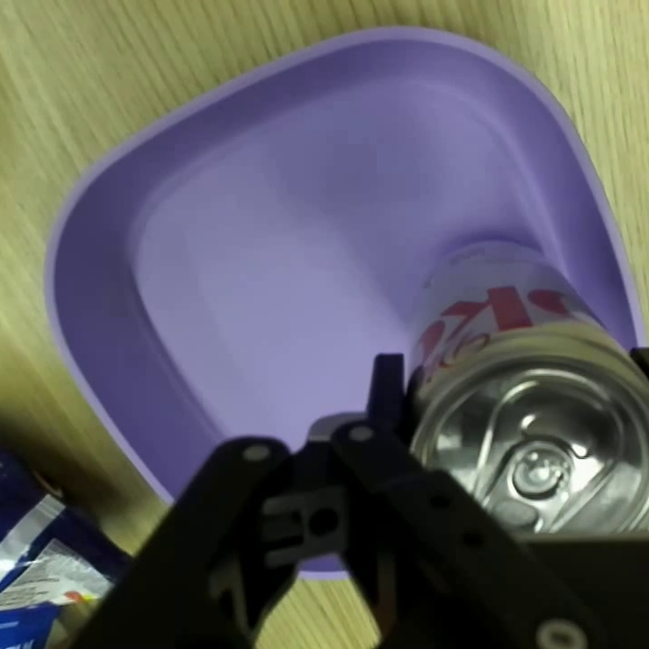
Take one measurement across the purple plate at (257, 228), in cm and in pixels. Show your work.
True span ≈ 17.9 cm
Edge pixels: (55, 335), (587, 157)
Span in the image = sqrt((587 - 55)^2 + (335 - 157)^2) = 561 px
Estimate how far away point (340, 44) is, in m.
0.187
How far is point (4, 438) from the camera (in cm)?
26.9
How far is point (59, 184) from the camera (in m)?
0.228
